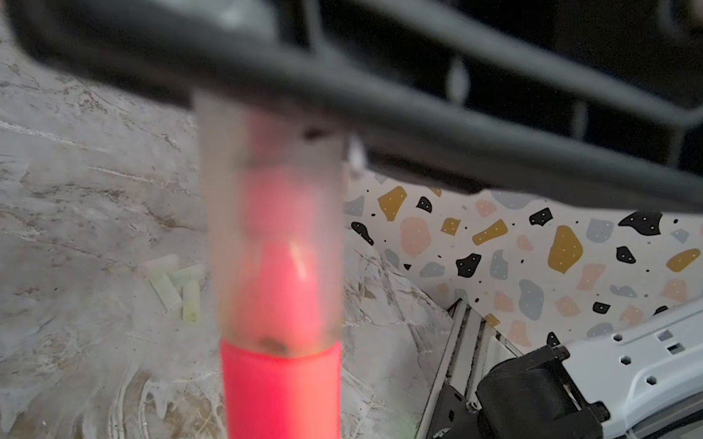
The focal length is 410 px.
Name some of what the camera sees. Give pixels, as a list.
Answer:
- clear cap (270,233)

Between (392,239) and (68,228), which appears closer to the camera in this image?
(68,228)

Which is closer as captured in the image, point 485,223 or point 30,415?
point 30,415

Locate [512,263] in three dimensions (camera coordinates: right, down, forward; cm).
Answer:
(23.7, 6.8, 65.8)

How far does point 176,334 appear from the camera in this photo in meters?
0.33

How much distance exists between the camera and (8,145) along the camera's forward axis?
1.209 feet

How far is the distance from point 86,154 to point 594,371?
508 millimetres

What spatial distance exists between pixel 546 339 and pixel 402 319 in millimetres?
267

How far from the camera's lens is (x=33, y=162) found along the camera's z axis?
1.220ft

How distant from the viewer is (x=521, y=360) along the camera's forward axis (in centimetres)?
35.5

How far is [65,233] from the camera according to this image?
33.5 centimetres

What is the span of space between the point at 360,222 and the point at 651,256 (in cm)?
39.8

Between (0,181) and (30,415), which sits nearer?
(30,415)

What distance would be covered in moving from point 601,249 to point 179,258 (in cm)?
55.6

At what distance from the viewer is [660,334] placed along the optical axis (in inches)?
12.91

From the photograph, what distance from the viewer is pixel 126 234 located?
374 mm

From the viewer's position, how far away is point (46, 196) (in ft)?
1.16

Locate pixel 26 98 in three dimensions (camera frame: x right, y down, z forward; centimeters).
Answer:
(-35.7, -12.4, 42.8)
